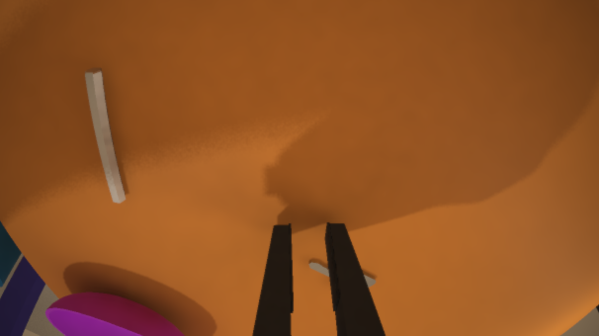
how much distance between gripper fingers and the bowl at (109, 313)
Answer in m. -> 0.134 m
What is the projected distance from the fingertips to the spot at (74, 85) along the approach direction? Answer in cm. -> 0.6 cm
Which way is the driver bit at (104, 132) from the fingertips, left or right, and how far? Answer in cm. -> 7.8 cm left
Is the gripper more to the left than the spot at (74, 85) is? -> no
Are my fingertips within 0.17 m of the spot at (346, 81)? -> yes
